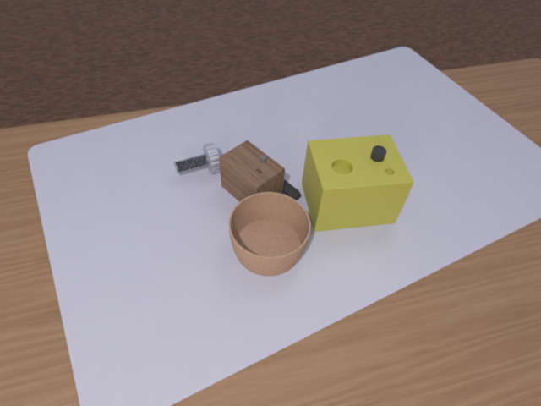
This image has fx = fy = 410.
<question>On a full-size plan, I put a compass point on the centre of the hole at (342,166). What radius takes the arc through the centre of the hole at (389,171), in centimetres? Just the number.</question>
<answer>5.2</answer>
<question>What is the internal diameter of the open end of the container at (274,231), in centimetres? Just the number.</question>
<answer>8.4</answer>
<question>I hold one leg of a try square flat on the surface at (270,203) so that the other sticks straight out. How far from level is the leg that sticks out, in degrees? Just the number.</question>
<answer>5</answer>
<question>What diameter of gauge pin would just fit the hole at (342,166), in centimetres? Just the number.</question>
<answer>2.4</answer>
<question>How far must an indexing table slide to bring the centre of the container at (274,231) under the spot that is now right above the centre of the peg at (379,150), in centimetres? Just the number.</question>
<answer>14.2</answer>
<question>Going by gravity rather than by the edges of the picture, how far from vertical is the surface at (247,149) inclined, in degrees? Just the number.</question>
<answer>90</answer>
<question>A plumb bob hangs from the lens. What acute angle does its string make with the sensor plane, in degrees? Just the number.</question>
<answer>51</answer>
